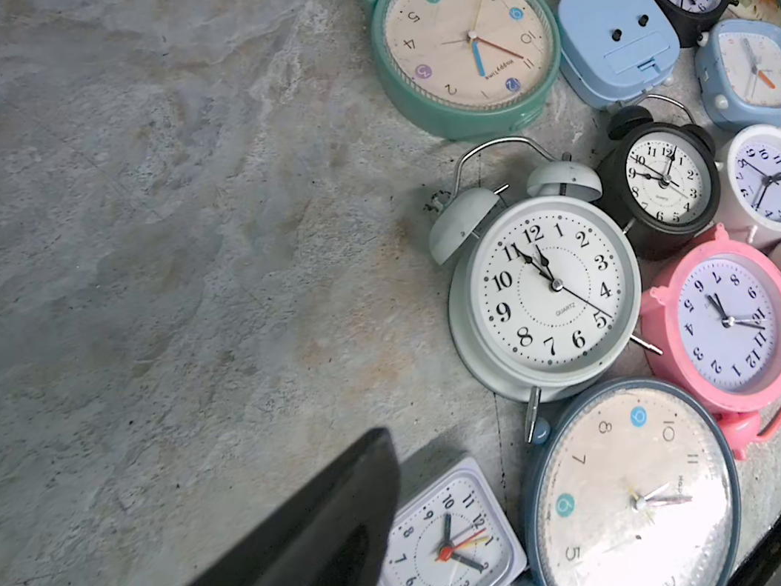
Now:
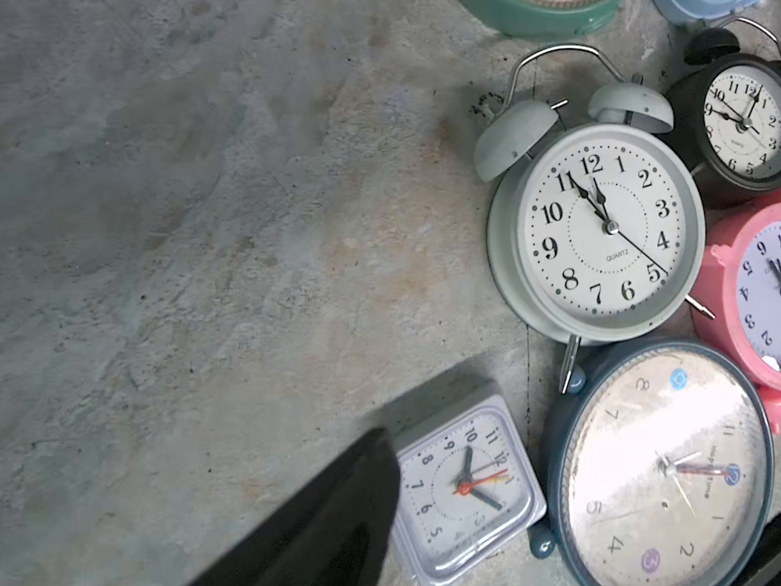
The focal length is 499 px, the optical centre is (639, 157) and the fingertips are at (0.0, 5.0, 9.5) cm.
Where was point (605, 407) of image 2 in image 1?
[571, 452]
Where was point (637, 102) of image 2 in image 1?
[565, 174]
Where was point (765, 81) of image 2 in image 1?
[678, 142]
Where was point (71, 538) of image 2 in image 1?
out of view
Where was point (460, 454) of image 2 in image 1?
[440, 522]
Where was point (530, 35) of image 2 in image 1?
[471, 137]
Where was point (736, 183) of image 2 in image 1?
[664, 230]
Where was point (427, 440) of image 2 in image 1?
[406, 511]
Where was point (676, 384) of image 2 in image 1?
[636, 421]
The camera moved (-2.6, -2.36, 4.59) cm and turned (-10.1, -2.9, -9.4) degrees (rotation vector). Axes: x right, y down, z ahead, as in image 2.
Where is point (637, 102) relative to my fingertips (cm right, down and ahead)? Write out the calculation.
Match in image 1: (565, 174)
Lens distortion: small
With the camera's turn undone = (565, 174) rotated by (10.1, 2.9, 9.4) degrees = (595, 76)
Disparity in x = 595 − 637 = -42 px
Pixels from centre = 595 − 639 = -44 px
Depth = (focal length × move right − pixels from centre × move ahead) ÷ disparity = (499 × (-2.6) − (-44) × 4.59) ÷ (-42) = (-1297.4 − (-201.96)) ÷ (-42) = -1095.44 ÷ (-42) = 26.1 cm
Right of the camera ≈ -0.1 cm
Down from the camera ≈ -2.7 cm
Offset = (right, down, depth) − fingertips = (-0.1, -2.7, 26.1) − (0.0, 5.0, 9.5) = (-0.1, -7.7, 16.6) cm
Between the fingers? no
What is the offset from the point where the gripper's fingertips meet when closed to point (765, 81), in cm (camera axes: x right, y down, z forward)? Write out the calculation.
Match in image 1: (678, 142)
Lens distortion: small
With the camera's turn undone = (678, 142) rotated by (10.1, 2.9, 9.4) degrees = (714, 62)
Disparity in x = 714 − 765 = -51 px
Pixels from centre = 714 − 639 = 75 px
Depth = (focal length × move right − pixels from centre × move ahead) ÷ disparity = (499 × (-2.6) − 75 × 4.59) ÷ (-51) = (-1297.4 − 344.25) ÷ (-51) = -1641.65 ÷ (-51) = 32.2 cm
Right of the camera ≈ 8.1 cm
Down from the camera ≈ -4.6 cm
Offset = (right, down, depth) − fingertips = (8.1, -4.6, 32.2) − (0.0, 5.0, 9.5) = (8.1, -9.6, 22.7) cm
Between the fingers? no
